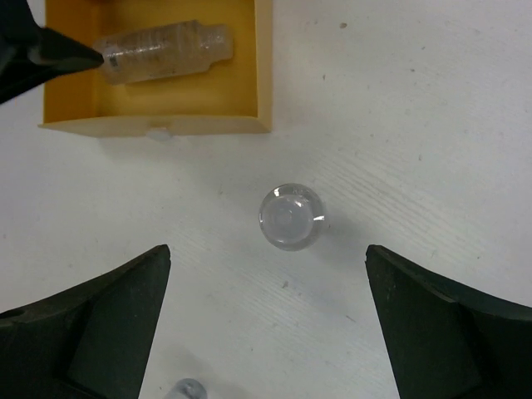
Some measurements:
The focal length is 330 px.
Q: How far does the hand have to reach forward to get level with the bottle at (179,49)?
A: Roughly 7.9 inches ahead of the tips.
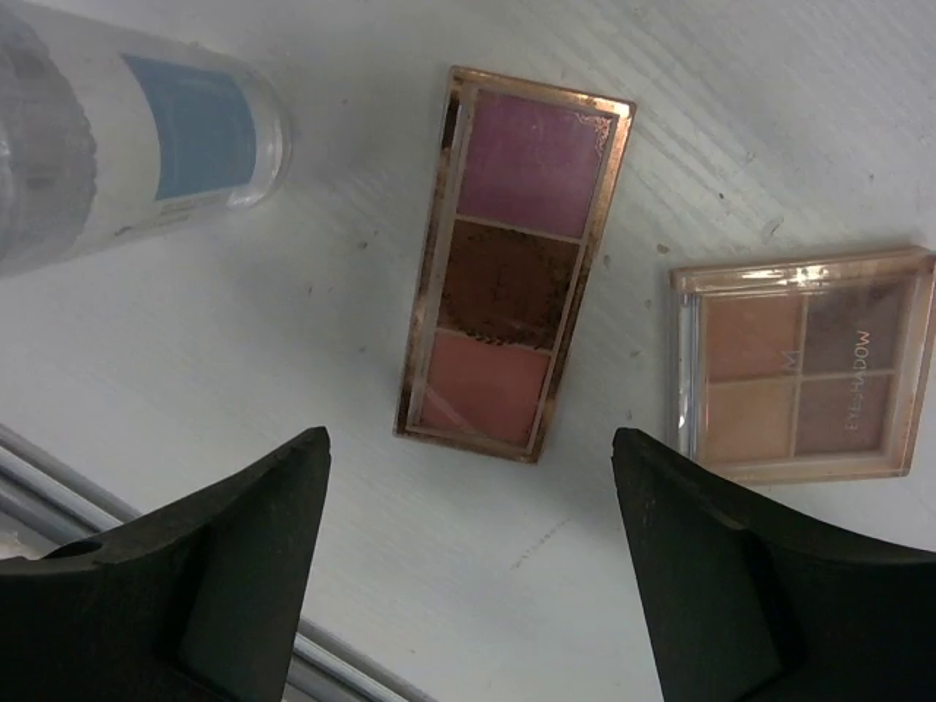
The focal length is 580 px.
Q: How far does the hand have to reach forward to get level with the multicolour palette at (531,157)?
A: Roughly 2.1 inches ahead of the tips.
